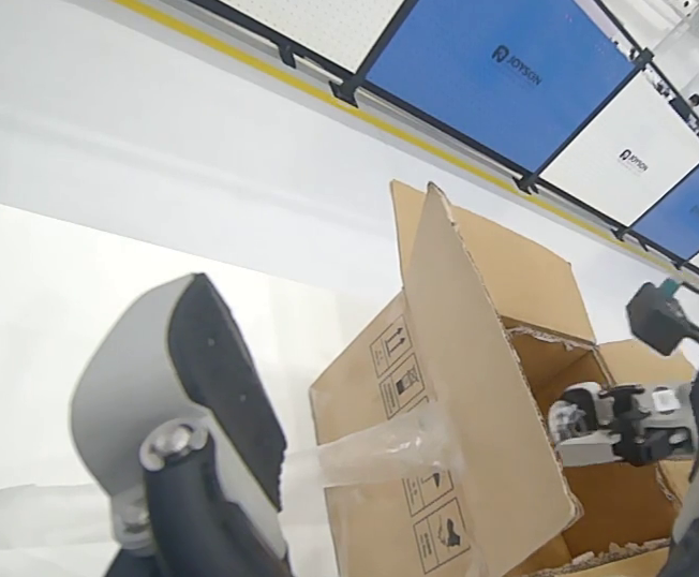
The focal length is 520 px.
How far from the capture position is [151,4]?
214.8 cm

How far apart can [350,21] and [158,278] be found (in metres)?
2.142

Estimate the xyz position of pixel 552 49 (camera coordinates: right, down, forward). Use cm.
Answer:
(104.1, -125.8, 250.7)

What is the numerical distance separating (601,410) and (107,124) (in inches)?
62.33

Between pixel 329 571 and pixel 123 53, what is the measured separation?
189.7 cm

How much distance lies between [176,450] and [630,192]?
4010mm

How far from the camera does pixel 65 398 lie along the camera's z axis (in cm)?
41.2

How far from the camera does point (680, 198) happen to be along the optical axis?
351.3 centimetres

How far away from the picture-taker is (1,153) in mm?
1348

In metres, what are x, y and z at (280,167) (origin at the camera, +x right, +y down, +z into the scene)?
(-0.239, -0.430, 1.916)

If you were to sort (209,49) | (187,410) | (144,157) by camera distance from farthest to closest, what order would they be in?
(209,49) → (144,157) → (187,410)

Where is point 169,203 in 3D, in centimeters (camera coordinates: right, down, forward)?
(-48.0, -23.3, 152.6)

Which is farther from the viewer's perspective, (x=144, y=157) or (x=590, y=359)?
(x=144, y=157)

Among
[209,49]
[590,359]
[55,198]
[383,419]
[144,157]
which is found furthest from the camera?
[209,49]

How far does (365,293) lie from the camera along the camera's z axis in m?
1.699

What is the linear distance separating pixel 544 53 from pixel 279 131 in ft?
4.833

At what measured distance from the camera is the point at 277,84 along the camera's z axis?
2.287m

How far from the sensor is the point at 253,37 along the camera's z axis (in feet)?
7.943

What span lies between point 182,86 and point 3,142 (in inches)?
27.24

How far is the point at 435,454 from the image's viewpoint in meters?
0.330

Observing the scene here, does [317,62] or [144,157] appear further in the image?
[317,62]

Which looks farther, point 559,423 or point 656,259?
point 656,259

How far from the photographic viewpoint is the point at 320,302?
614 millimetres
